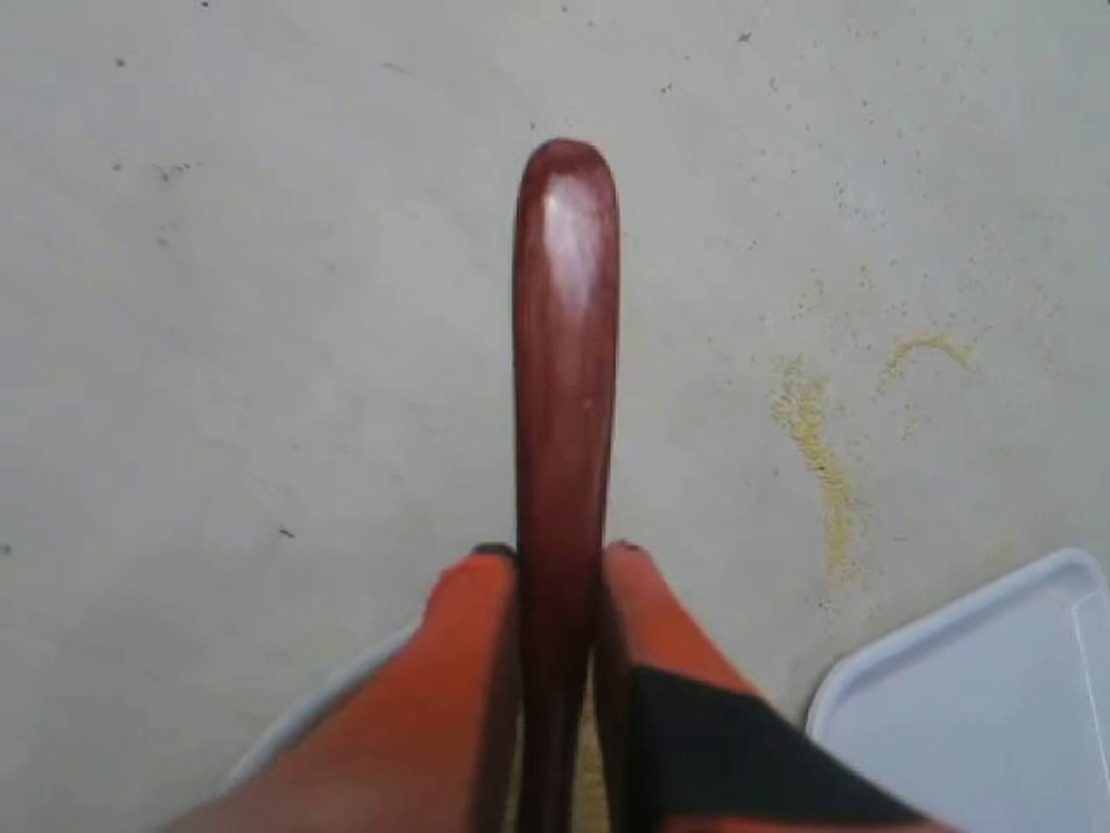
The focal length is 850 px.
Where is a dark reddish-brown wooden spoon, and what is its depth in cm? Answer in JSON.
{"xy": [568, 229], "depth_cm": 9.5}
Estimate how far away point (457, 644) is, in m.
0.088
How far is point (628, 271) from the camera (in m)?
0.260
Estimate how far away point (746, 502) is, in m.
0.276
